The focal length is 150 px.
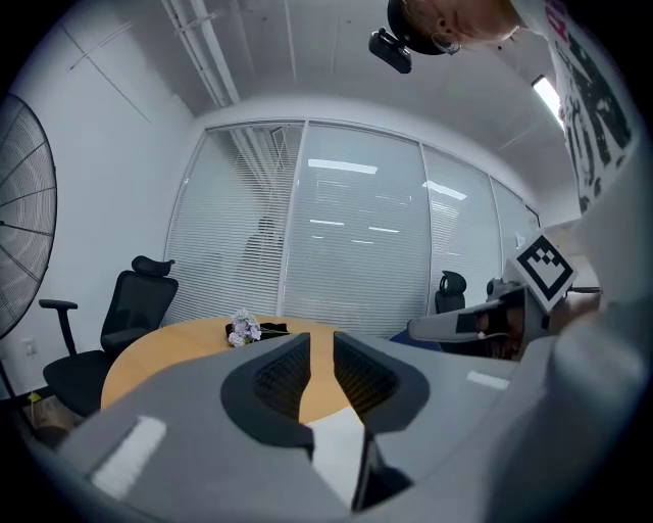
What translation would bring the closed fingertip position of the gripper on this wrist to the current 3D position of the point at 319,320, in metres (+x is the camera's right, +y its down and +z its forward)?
(-0.016, 0.377, 0.886)

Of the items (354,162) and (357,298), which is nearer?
(357,298)

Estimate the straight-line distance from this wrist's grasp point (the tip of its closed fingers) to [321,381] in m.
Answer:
0.406

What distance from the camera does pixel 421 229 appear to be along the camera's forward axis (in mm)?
1095

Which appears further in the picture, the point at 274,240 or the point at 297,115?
the point at 297,115

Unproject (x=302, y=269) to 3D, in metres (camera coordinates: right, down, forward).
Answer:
(-0.126, 0.083, 1.034)

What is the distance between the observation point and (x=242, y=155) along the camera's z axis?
1.124 m

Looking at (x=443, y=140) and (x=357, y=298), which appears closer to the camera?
(x=357, y=298)

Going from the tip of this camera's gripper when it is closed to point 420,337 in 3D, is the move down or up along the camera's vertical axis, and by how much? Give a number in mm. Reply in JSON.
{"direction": "down", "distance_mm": 32}

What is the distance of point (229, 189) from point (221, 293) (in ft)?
2.700

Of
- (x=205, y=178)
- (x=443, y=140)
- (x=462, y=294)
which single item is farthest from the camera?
(x=443, y=140)

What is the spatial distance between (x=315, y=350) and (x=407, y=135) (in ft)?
6.353

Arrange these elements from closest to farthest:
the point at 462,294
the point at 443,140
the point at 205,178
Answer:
the point at 462,294, the point at 205,178, the point at 443,140

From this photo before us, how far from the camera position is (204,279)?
3.262 ft

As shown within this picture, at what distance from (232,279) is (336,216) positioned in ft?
2.876

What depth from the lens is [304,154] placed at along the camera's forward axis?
113.2cm

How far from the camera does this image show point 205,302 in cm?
97.4

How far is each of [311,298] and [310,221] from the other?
542 mm

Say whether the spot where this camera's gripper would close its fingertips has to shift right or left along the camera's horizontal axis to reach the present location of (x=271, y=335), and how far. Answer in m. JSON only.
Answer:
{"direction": "left", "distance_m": 0.215}

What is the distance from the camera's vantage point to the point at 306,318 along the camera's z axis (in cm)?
99.6

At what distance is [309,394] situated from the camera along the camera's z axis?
1.022 ft

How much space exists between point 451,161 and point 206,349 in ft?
7.902

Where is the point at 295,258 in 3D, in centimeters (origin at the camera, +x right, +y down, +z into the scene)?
(-17.6, 1.3, 103.9)

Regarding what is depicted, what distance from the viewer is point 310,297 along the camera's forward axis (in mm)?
1014

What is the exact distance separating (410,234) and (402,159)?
71.6cm

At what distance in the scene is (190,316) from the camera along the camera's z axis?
95.3cm

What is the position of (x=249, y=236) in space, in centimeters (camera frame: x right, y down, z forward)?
(-51.4, -14.8, 104.0)
